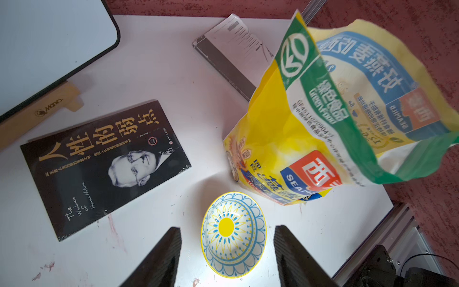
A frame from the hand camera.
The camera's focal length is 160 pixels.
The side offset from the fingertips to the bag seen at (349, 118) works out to 0.09 m right.
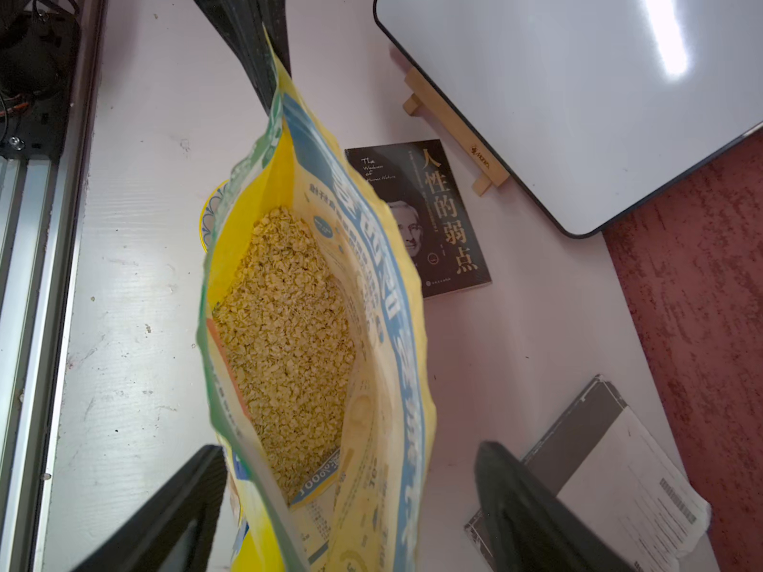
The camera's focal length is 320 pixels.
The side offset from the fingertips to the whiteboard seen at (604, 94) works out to 0.28 m right.
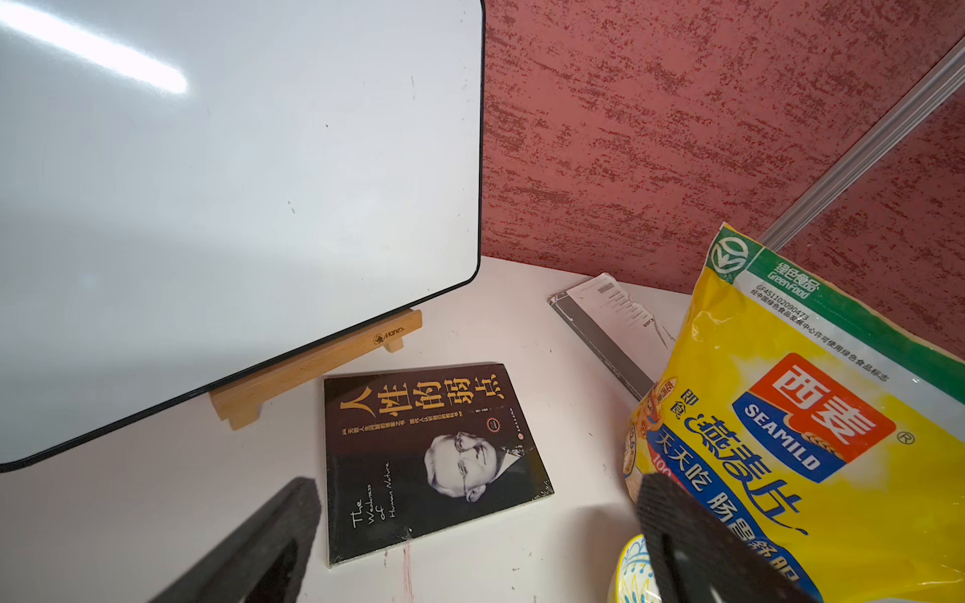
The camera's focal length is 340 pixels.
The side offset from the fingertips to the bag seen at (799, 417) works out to 0.24 m right.
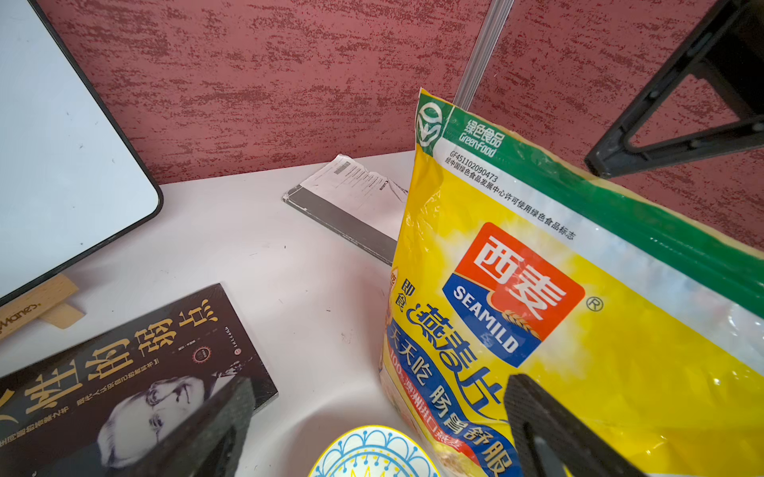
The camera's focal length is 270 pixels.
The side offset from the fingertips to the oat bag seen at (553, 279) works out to 0.09 m right.
